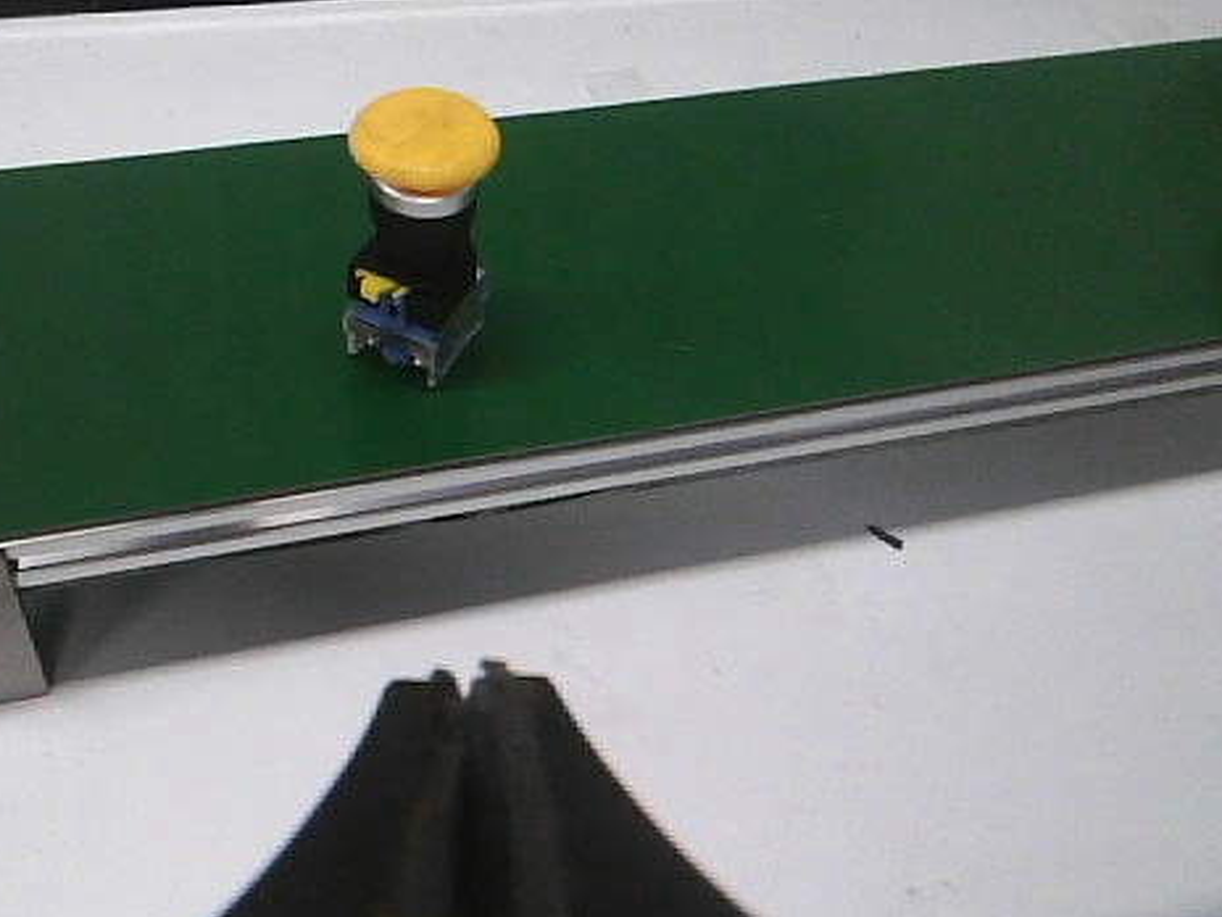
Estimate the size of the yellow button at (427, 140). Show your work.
Physical size ≈ 3.7 cm
Edges: (348, 140), (499, 140)
Size in pixels = 499 − 348 = 151 px
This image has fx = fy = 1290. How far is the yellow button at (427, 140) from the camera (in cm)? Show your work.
Distance from the camera = focal length × physical size ÷ size in pixels = 1290 × 3.7 ÷ 151 = 31.6 cm
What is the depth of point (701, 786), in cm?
37.3
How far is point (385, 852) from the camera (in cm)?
8.6
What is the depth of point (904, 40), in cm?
63.7
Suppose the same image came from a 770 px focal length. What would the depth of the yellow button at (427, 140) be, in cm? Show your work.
Distance from the camera = focal length × physical size ÷ size in pixels = 770 × 3.7 ÷ 151 = 18.9 cm
